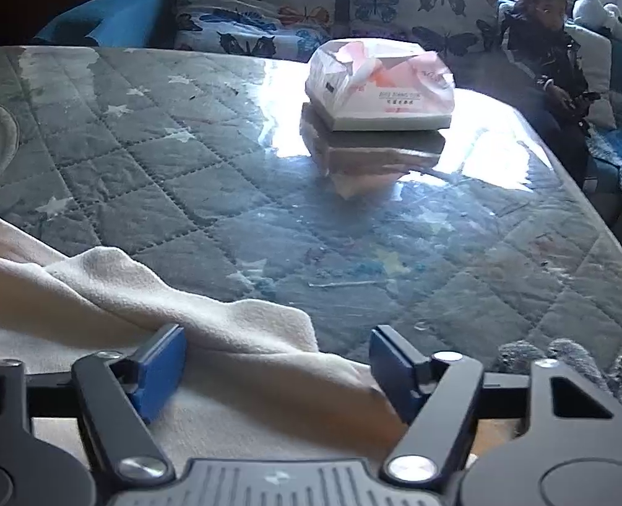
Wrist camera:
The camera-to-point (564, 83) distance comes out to 141.8cm.
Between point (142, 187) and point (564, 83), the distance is 164.9cm.
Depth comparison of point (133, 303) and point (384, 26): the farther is point (384, 26).
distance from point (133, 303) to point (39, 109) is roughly 28.1cm
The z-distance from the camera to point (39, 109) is 33.9cm.
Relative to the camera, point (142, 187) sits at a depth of 27.1cm.
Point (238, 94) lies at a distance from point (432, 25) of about 143.5cm.
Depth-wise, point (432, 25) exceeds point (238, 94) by 113.4cm.
